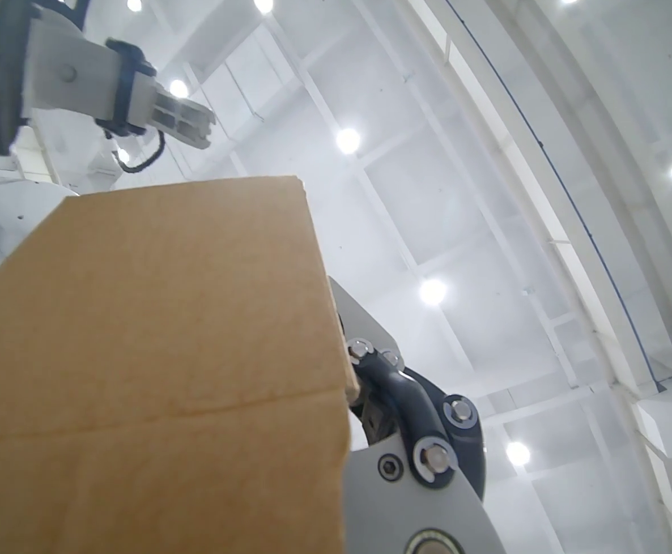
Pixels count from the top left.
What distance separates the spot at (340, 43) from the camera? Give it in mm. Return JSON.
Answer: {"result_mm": 4788}
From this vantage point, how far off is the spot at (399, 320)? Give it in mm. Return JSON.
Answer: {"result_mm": 5757}
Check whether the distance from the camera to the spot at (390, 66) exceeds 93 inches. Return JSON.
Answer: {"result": true}
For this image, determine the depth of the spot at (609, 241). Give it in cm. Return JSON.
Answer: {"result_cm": 385.3}
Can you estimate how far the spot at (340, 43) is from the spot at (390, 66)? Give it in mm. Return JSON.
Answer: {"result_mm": 1024}
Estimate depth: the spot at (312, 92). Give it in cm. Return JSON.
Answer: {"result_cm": 512.1}
